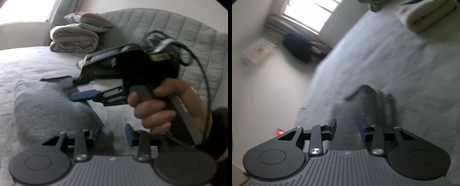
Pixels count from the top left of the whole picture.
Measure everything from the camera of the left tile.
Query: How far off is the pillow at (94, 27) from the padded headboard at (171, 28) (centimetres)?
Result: 73.0 centimetres
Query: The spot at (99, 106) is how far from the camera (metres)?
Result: 0.262 metres
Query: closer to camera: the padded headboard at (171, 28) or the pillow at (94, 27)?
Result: the padded headboard
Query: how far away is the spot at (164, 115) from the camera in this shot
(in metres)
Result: 0.115 metres
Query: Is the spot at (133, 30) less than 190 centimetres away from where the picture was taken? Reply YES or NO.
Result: YES
